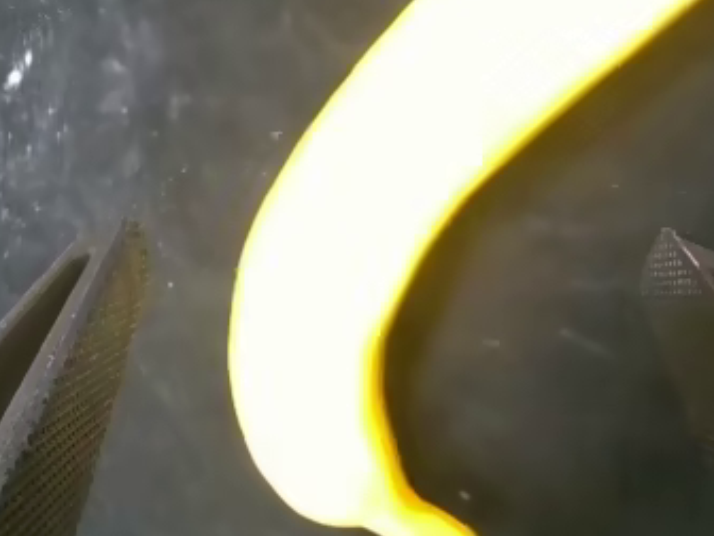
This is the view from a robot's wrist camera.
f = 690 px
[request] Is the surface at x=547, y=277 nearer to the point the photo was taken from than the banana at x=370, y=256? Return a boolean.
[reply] false
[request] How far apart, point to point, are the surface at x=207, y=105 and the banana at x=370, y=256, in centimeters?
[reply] 5.6
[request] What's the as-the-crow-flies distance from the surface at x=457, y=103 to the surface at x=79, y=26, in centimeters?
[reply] 9.2
